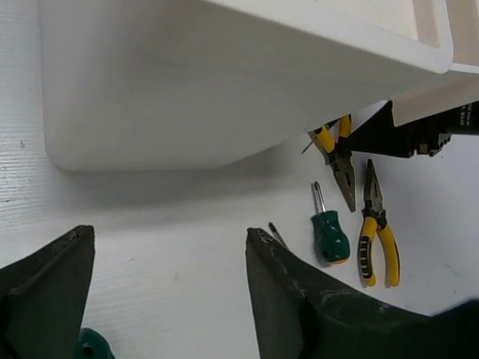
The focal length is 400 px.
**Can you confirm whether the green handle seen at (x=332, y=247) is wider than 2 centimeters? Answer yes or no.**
yes

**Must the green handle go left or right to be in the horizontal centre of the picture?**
left

